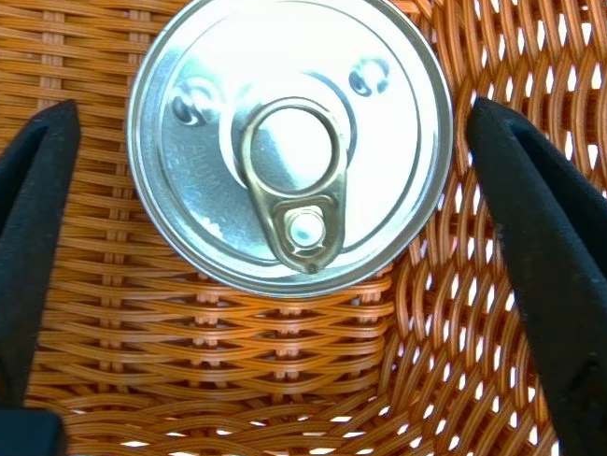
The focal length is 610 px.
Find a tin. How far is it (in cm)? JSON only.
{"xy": [289, 133], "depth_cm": 12.2}
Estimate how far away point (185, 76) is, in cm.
11.9
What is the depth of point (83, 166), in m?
0.162
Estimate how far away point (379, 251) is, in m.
0.123
